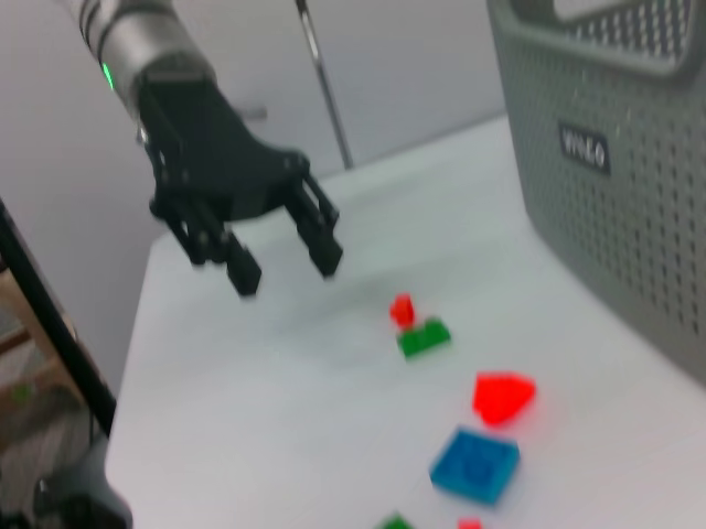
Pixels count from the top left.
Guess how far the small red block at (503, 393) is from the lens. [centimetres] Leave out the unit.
35.4
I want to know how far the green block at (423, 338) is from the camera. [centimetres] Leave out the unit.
42.4
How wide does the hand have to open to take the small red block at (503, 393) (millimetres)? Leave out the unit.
30
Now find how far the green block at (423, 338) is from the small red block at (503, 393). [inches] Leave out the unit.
3.2
